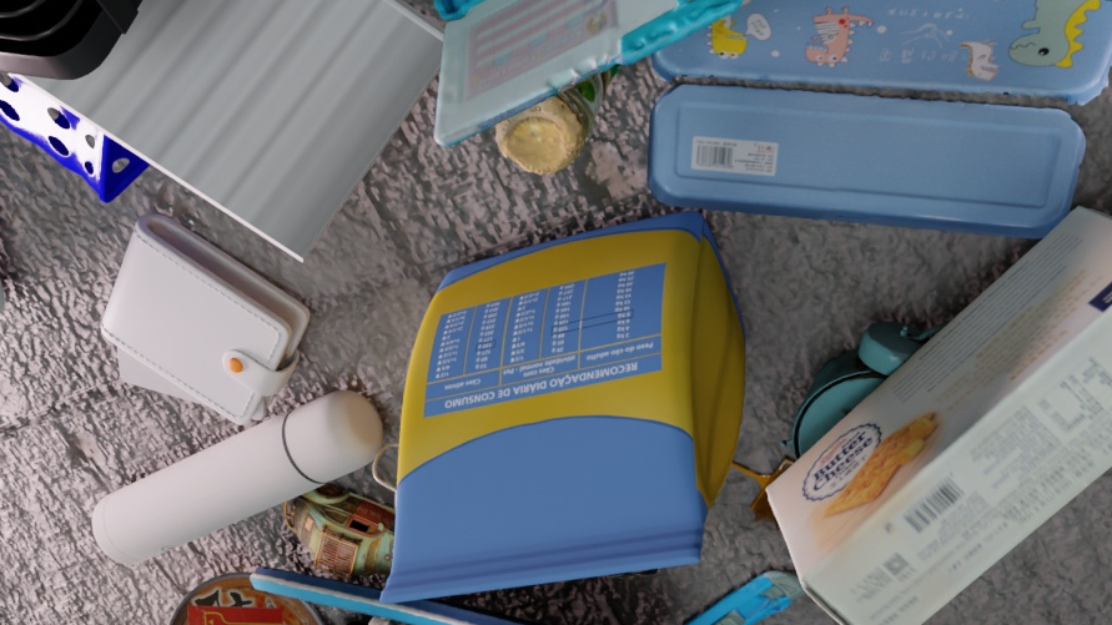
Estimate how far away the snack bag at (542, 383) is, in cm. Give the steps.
Edges: (566, 237), (566, 581)
True span parallel to the image plane ~ 17.0 cm
Apparent span = 581 - 237 = 344 px
Focal length ~ 1150 px
Distance = focal length * true span / apparent span = 1150 * 17.0 / 344 = 56.8 cm
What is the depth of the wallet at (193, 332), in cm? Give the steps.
Edges: (112, 287), (294, 356)
True span parallel to the image plane ~ 12.0 cm
Apparent span = sqrt((294 - 112)**2 + (356 - 287)**2) = 195 px
Distance = focal length * true span / apparent span = 1150 * 12.0 / 195 = 70.8 cm
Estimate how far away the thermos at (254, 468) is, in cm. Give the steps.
Edges: (94, 539), (379, 416)
True span parallel to the image plane ~ 20.2 cm
Apparent span = sqrt((379 - 94)**2 + (539 - 416)**2) = 310 px
Distance = focal length * true span / apparent span = 1150 * 20.2 / 310 = 74.9 cm
